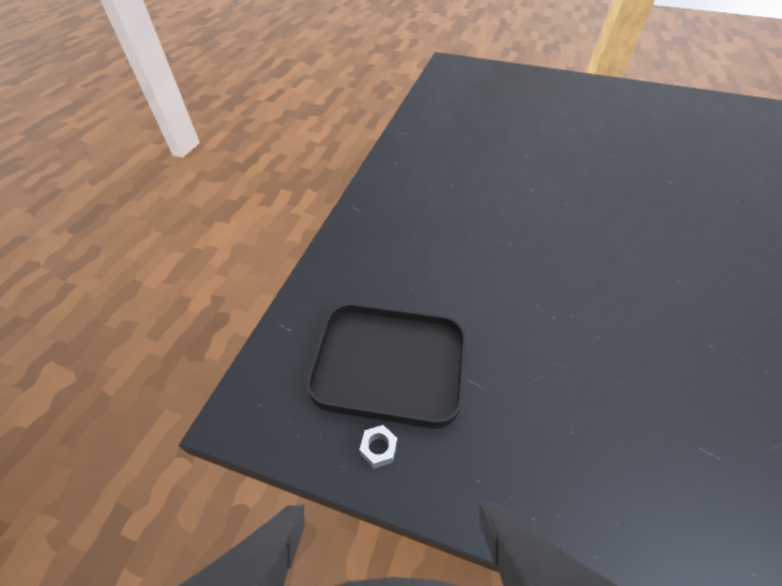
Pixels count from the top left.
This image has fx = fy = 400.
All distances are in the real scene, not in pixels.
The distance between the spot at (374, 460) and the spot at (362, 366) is 4.2 inches.
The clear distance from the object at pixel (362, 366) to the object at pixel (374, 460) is 0.4 inches.
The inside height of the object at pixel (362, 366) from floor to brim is 0.6 inches.
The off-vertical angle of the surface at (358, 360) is 90 degrees.
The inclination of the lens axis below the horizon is 51 degrees.
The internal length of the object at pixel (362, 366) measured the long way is 6.2 inches.
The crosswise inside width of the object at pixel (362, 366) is 4.9 inches.
